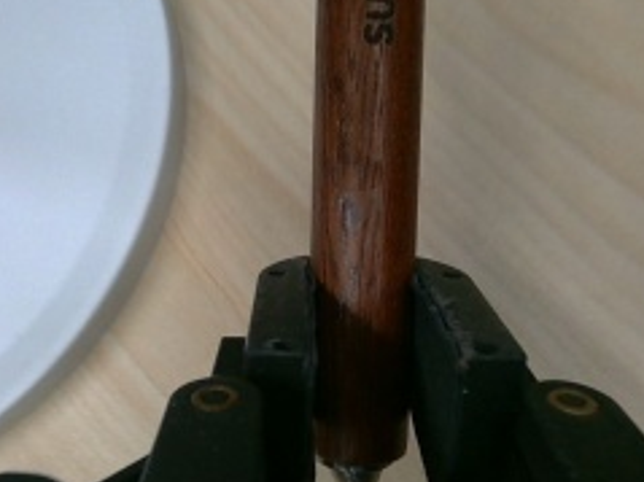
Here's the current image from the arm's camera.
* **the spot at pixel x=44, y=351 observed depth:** 14 centimetres
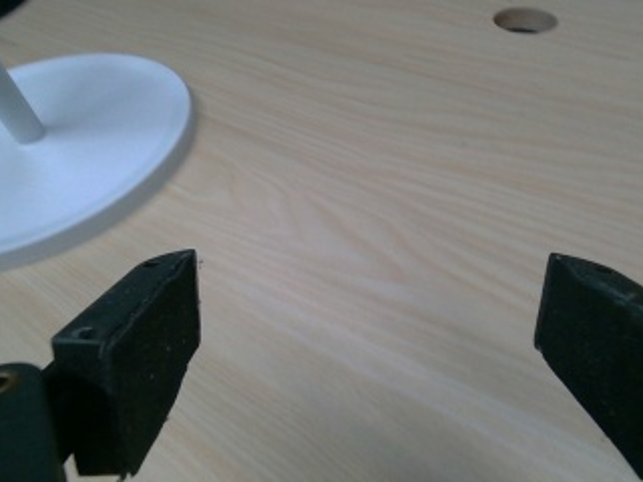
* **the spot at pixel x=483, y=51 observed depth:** 32 centimetres
